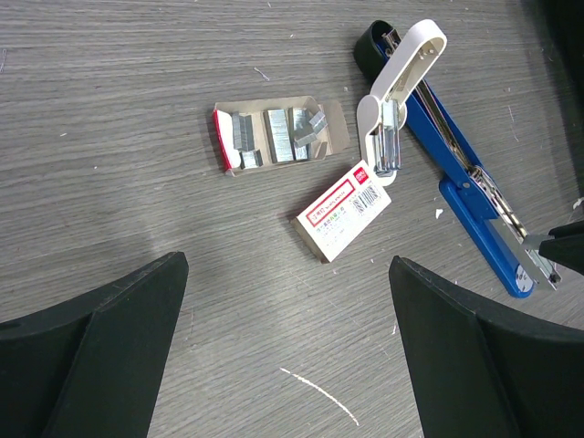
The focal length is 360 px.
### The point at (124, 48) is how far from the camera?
20.0 cm

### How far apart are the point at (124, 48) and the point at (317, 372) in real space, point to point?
23.3 cm

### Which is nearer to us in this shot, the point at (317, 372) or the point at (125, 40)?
The point at (125, 40)

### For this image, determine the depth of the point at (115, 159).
19.4 cm

